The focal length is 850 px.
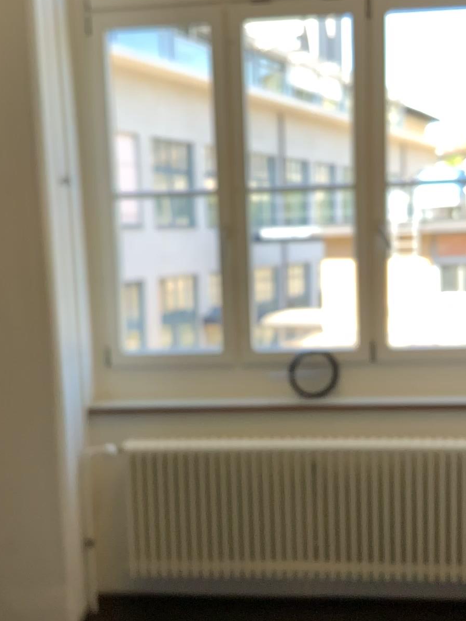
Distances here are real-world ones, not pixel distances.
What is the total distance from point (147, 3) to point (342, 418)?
2.03 meters

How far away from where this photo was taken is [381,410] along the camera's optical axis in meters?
3.69

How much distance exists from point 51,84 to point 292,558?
2.26m

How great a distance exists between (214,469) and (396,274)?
3.89 feet

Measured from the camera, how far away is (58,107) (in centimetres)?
372

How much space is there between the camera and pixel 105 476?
3.68 metres

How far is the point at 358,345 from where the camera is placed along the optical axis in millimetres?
3832

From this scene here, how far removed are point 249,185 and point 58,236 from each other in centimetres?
87

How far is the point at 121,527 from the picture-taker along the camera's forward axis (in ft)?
12.2

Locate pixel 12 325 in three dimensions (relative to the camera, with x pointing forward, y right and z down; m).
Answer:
(3.45, -0.90, 0.06)

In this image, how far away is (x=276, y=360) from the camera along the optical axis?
12.8 ft

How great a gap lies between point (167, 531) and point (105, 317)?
1.01 meters

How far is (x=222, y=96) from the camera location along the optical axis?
3.77 m

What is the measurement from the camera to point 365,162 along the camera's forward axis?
3.71 metres

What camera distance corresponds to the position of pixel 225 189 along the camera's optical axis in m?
3.81

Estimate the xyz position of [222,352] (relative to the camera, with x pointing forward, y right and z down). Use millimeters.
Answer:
(3913, -50, 197)

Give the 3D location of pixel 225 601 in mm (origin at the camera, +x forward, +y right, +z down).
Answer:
(3710, -31, 1288)
